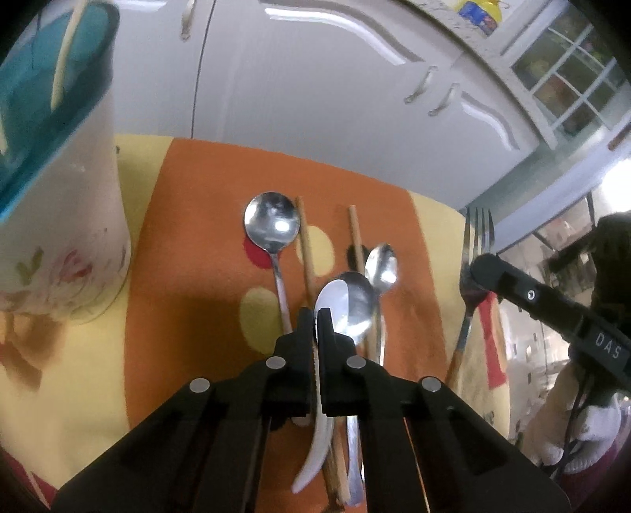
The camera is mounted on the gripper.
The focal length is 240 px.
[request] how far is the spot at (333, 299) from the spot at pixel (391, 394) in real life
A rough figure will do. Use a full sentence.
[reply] As the crow flies, the spot at pixel (391, 394) to the spot at (333, 299) is 3 inches.
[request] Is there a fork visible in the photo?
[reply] Yes, there is.
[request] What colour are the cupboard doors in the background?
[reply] White
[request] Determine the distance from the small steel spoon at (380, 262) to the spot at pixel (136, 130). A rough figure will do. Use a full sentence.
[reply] The Euclidean distance from the small steel spoon at (380, 262) to the spot at pixel (136, 130) measures 23 inches.
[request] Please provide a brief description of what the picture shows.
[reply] A black gripper is positioned above spoons and other utensils on a patterned tablecloth, with a floral container to the left, a fork to the right and kitchen cupboards behind.
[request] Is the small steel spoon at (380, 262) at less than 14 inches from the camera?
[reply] Yes
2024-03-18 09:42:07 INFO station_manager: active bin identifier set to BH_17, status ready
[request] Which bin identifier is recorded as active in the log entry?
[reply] The active bin identifier is recorded as BH_17.
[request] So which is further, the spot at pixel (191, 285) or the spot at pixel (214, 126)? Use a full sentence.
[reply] Between the spot at pixel (191, 285) and the spot at pixel (214, 126), the greater distance from the camera belongs to the spot at pixel (214, 126).
